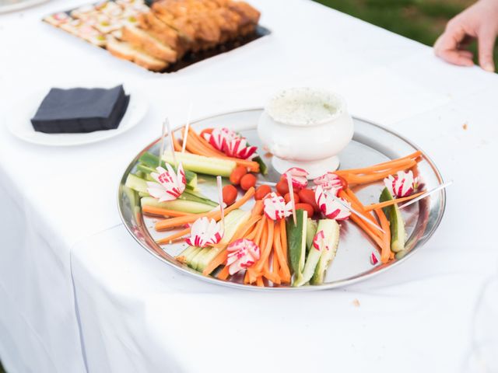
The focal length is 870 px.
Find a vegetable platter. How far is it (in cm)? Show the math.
Position in the image: (277, 214)
Edge pixels: (118, 202), (443, 211)
Size in the image = √((443 - 118)² + (211 - 202)²) = 325 px
Real size ≈ 40.8 cm
Distance = focal length · real size / size in the image = 870 · 40.8 / 325 = 109.2 cm
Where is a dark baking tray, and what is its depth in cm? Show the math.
Position in the image: (196, 55)
Edge pixels: (42, 19), (269, 33)
Size in the image = √((269 - 42)² + (33 - 19)²) = 227 px
Real size ≈ 41.3 cm
Distance = focal length · real size / size in the image = 870 · 41.3 / 227 = 158.3 cm
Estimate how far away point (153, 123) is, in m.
1.364
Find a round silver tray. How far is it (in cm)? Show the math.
Position in the image: (351, 235)
Edge pixels: (120, 209), (444, 200)
Size in the image = √((444 - 120)² + (209 - 200)²) = 324 px
Real size ≈ 41.3 cm
Distance = focal length · real size / size in the image = 870 · 41.3 / 324 = 110.9 cm
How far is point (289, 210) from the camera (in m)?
1.061
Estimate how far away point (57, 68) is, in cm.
157.9
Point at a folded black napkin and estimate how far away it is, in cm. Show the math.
Position in the image: (81, 110)
Edge pixels: (31, 119), (128, 103)
Size in the image = √((128 - 31)² + (119 - 103)²) = 98 px
Real size ≈ 14.7 cm
Distance = focal length · real size / size in the image = 870 · 14.7 / 98 = 130.5 cm
